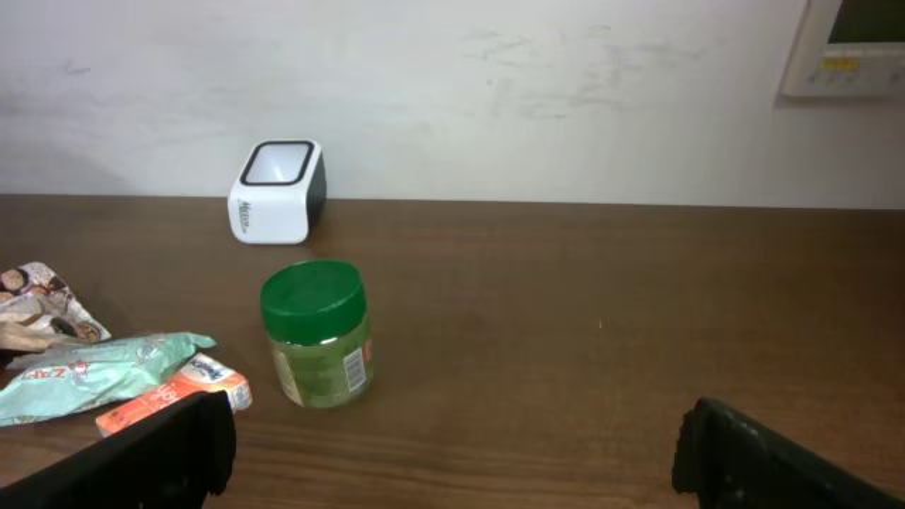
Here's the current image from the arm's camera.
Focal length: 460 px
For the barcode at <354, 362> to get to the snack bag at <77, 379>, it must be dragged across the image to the left.
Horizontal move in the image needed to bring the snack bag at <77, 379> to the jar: right.
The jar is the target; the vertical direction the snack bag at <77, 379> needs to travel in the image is up.
